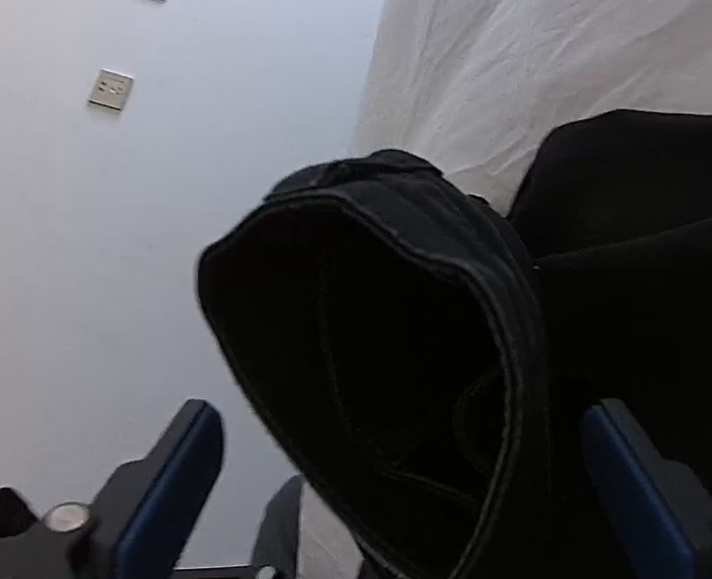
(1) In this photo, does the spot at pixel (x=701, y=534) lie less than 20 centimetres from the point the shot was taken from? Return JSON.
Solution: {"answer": true}
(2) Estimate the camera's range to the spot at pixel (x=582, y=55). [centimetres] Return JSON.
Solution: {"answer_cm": 25.0}
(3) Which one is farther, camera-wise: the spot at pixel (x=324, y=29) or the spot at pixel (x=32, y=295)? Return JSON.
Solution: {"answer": "spot at pixel (x=324, y=29)"}
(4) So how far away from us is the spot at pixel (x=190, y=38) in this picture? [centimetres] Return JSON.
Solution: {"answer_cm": 129.4}
